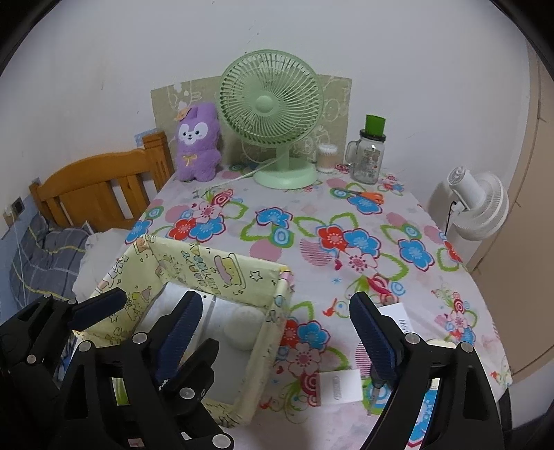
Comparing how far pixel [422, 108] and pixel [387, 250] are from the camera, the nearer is pixel [387, 250].
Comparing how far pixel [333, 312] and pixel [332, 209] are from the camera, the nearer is pixel [333, 312].
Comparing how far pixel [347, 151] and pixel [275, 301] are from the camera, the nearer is pixel [275, 301].
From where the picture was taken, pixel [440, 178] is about 65.1 centimeters away.
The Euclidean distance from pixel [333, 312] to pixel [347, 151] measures 53.1 centimeters.
